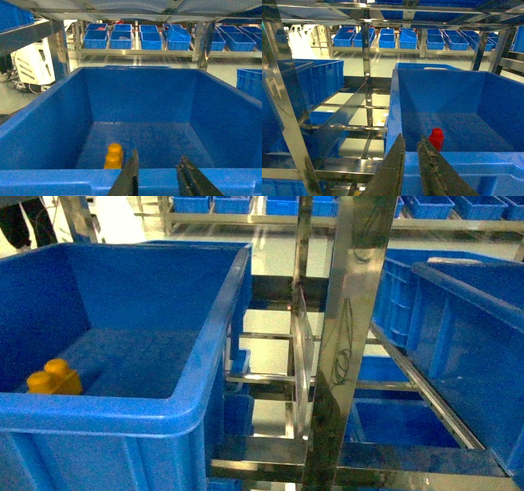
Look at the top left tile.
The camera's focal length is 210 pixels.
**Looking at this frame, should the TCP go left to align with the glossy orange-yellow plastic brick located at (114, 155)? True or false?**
true

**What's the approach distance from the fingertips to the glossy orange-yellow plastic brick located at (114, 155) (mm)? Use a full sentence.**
The fingertips would draw even with the glossy orange-yellow plastic brick located at (114, 155) after a forward move of 223 mm.

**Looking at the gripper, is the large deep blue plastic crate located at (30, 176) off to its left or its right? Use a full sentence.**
Measured against the claw, the large deep blue plastic crate located at (30, 176) lies left.

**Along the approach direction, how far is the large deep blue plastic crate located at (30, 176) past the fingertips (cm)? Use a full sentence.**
Moving straight along its axis, the tool tip reaches the level of the large deep blue plastic crate located at (30, 176) after 3.4 cm.

